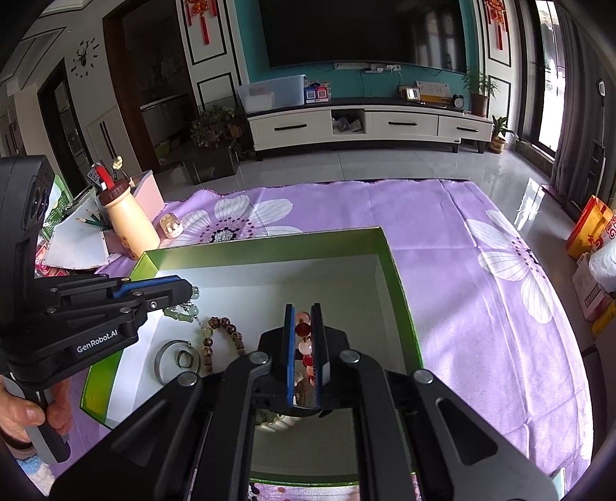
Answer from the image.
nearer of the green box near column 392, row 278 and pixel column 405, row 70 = the green box near column 392, row 278
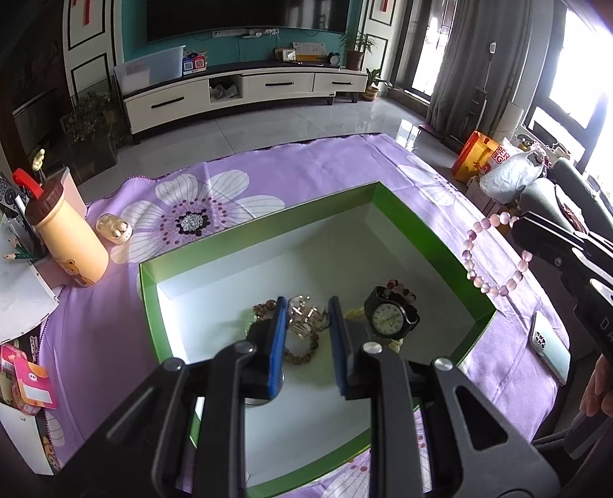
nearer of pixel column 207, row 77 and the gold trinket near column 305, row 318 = the gold trinket near column 305, row 318
